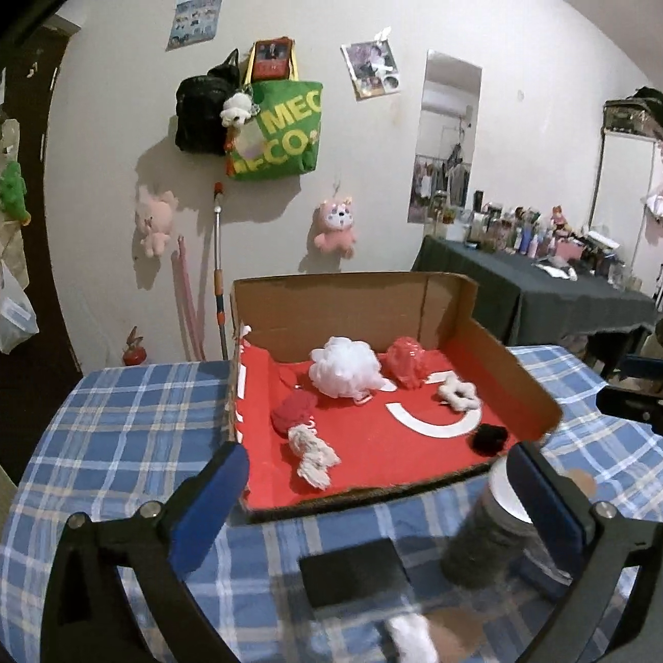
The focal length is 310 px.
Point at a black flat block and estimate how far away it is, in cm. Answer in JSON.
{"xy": [354, 571], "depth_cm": 16.8}
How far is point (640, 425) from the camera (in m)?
0.38
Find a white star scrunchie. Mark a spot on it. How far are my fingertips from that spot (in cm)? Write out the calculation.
Where the fingertips would meet: at (376, 435), depth ≈ 13.1 cm
White star scrunchie: at (459, 391), depth ≈ 43.3 cm
Ahead = object depth − fingertip depth = 43.3 − 13.1 = 30.2 cm
Right of the fingertips ≈ 11.7 cm
Down from the fingertips ≈ 1.8 cm
Total distance = √(ahead² + right² + down²) = √(30.2² + 11.7² + 1.8²) = 32.4 cm
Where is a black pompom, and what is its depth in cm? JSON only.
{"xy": [489, 439], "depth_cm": 33.9}
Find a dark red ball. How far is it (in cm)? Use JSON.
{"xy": [290, 412], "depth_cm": 33.9}
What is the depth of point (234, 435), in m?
0.26
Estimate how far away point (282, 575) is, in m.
0.20
